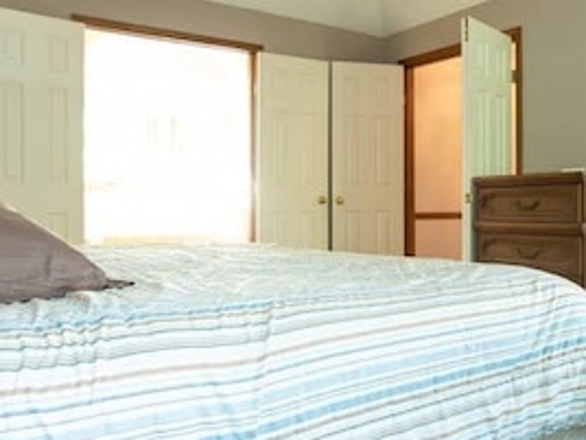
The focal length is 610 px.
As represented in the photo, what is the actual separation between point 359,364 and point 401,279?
37cm

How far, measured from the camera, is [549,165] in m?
3.91

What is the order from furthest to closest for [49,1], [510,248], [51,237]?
1. [49,1]
2. [510,248]
3. [51,237]

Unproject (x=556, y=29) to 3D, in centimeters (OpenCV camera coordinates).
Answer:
(177, -128, 382)

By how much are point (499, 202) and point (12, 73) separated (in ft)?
9.95

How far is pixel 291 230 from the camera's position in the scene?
4861mm

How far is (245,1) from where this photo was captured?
4.71 meters

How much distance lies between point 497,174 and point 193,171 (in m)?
3.48

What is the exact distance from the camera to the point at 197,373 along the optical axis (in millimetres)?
973

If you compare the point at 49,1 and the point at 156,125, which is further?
the point at 156,125

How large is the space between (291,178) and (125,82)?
7.78 ft

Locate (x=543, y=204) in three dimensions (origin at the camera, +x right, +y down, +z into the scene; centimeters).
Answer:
(144, -9, 329)

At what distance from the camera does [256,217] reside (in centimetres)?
474

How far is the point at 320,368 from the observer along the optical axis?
3.54ft

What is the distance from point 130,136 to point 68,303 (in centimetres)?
546

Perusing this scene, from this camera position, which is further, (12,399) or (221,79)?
(221,79)

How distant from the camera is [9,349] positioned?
0.89 metres

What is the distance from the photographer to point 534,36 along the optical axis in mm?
3964

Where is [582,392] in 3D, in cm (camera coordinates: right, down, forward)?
(71, 42, 140)

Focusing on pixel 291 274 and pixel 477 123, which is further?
pixel 477 123

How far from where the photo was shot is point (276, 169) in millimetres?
4790

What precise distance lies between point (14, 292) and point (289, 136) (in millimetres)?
3815

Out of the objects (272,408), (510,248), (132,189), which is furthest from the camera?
(132,189)
